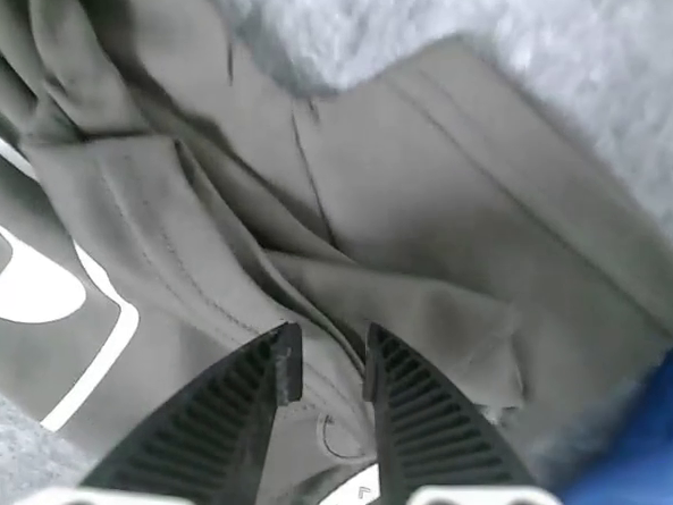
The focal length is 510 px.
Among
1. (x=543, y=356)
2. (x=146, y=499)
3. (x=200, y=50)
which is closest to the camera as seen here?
(x=146, y=499)

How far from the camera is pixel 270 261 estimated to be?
140 millimetres

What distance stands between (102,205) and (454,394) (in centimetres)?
9.5

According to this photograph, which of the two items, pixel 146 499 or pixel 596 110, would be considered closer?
pixel 146 499

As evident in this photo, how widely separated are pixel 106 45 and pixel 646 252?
0.530 feet

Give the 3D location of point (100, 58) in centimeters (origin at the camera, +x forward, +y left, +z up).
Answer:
(12.2, 5.6, 4.6)

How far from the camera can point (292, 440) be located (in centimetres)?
15.7

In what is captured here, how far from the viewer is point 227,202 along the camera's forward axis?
0.453 ft

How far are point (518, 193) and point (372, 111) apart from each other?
4.8 centimetres

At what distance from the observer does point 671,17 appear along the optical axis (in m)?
0.135

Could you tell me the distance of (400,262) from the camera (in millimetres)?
149

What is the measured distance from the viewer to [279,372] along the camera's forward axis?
117 mm

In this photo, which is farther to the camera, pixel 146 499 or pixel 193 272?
pixel 193 272

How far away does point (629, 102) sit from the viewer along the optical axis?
143 mm

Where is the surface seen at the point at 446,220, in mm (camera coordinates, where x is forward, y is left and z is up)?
(150, -32, 9)

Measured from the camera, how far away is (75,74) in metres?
0.122

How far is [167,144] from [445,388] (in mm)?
86

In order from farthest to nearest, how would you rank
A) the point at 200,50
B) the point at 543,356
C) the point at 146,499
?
1. the point at 543,356
2. the point at 200,50
3. the point at 146,499

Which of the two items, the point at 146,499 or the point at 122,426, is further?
the point at 122,426

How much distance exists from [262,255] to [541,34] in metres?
0.093

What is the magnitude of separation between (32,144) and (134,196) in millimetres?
26

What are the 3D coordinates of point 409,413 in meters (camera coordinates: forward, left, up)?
(0.098, -0.014, -0.030)

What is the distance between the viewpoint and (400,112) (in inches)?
5.57
